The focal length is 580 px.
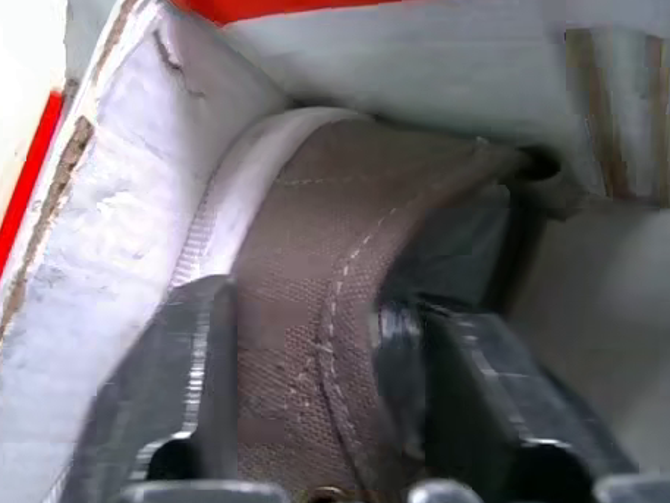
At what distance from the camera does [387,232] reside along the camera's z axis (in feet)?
0.298

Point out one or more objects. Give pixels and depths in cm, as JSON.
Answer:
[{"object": "grey-taupe canvas sneaker", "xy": [356, 248], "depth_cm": 9.2}]

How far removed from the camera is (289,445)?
85 millimetres

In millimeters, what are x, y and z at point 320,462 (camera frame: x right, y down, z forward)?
(-2, 31, 83)

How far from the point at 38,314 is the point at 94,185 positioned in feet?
0.075

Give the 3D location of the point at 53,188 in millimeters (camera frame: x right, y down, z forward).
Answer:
(-44, -10, 87)

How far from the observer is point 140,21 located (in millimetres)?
90

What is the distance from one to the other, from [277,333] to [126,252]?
0.108 ft

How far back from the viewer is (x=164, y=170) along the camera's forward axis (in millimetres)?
106

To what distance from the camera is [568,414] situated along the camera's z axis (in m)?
0.067

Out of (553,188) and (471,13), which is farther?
(553,188)

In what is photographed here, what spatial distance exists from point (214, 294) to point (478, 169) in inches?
1.81

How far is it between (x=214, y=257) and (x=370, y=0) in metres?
0.053

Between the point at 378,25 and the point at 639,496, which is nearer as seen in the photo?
the point at 639,496

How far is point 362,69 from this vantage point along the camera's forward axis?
10.2cm

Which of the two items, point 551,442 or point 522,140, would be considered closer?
point 551,442

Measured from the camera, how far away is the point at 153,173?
0.103 m

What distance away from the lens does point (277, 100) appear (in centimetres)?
11.9
